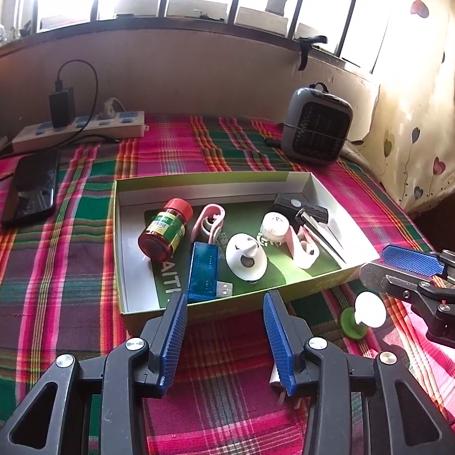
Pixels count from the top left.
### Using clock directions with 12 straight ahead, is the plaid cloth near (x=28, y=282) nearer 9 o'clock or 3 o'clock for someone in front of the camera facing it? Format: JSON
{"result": "3 o'clock"}

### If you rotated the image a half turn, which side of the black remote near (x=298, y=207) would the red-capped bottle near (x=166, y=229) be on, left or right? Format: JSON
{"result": "right"}

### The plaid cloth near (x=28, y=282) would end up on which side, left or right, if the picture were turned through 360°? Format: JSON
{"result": "left"}

